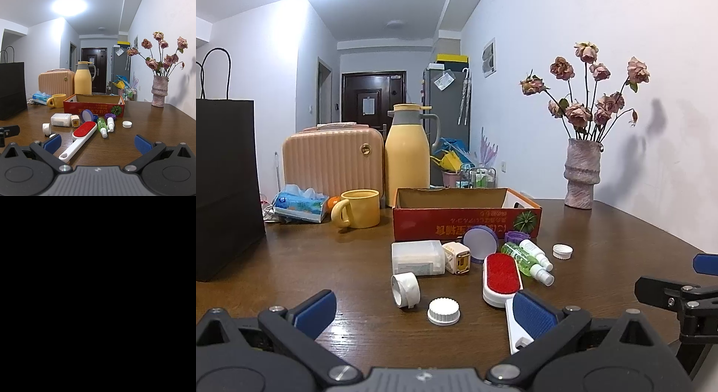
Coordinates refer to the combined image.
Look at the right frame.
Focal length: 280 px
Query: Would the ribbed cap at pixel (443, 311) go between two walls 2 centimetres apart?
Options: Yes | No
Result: No
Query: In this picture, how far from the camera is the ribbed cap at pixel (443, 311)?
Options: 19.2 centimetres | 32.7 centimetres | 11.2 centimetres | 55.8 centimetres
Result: 32.7 centimetres
